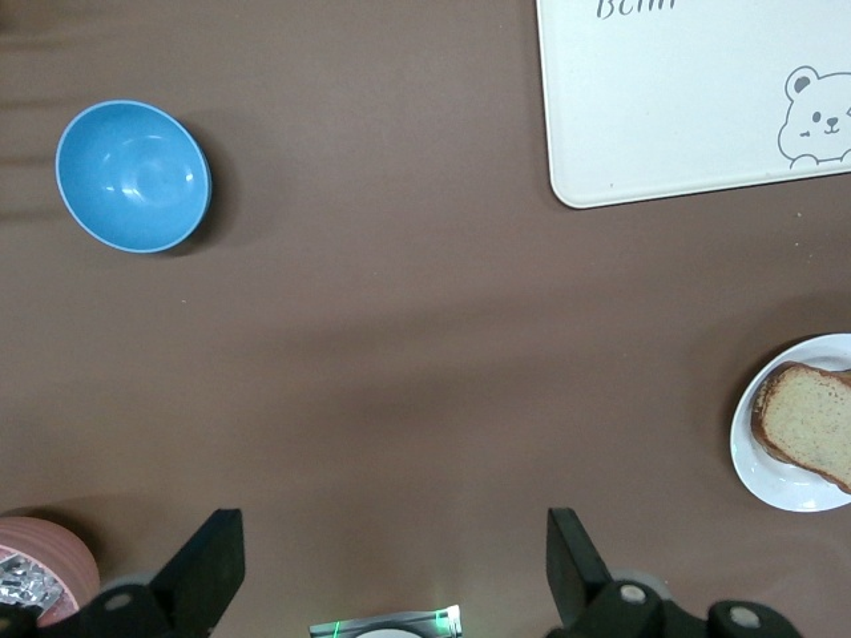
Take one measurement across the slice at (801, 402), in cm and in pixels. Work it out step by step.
Physical size ~ 11.2 cm
Endpoints: (801, 363), (801, 467)
Size in the image = 467 - 363 = 104 px
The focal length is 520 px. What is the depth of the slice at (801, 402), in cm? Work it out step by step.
Distance from the camera = focal length * physical size / size in the image = 520 * 11.2 / 104 = 56.0 cm
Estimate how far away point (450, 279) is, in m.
0.56
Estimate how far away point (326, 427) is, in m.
0.59
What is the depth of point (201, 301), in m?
0.55
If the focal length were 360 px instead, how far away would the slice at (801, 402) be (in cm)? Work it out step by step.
Distance from the camera = focal length * physical size / size in the image = 360 * 11.2 / 104 = 38.8 cm
